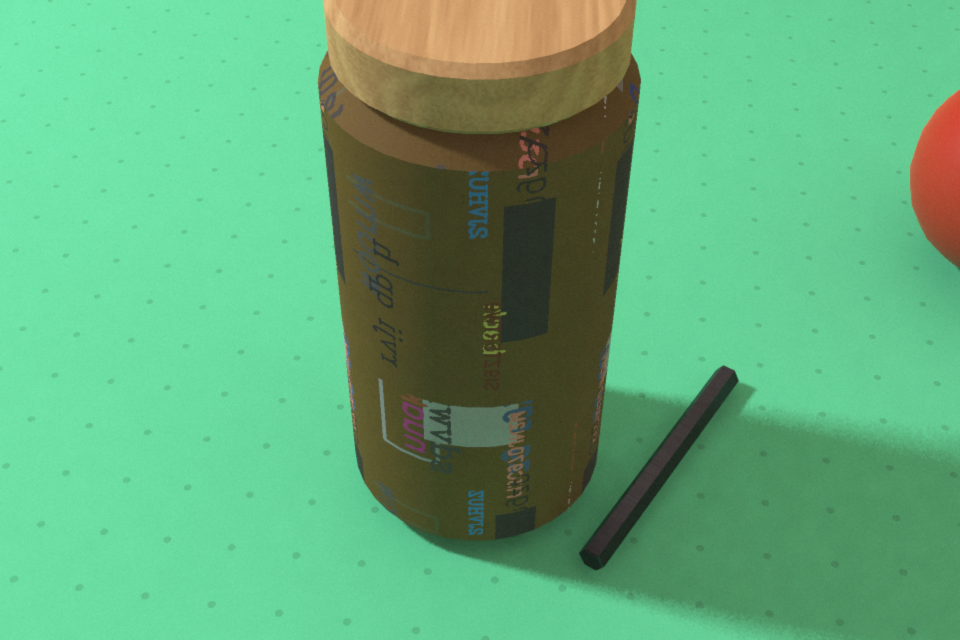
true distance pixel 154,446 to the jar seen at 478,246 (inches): 5.5
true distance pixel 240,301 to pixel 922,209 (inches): 8.3
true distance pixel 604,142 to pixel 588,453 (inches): 3.9
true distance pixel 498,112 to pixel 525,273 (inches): 1.5
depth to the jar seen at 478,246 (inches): 9.2
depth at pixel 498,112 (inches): 8.4
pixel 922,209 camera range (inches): 14.4
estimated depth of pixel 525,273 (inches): 9.4
